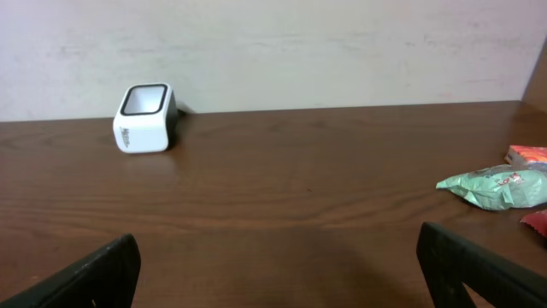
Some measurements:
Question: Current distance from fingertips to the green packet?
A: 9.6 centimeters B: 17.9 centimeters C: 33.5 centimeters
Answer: C

